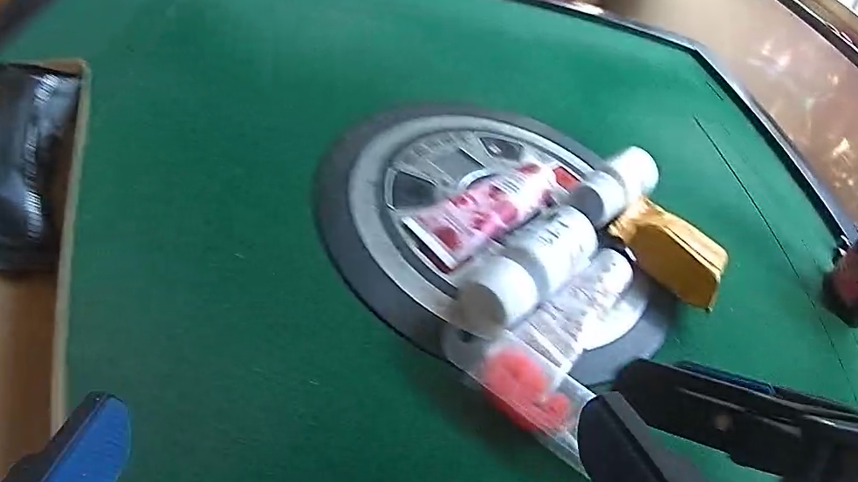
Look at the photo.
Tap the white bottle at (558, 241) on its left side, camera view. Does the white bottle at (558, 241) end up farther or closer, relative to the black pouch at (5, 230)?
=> farther
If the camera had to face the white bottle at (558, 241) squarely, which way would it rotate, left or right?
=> right
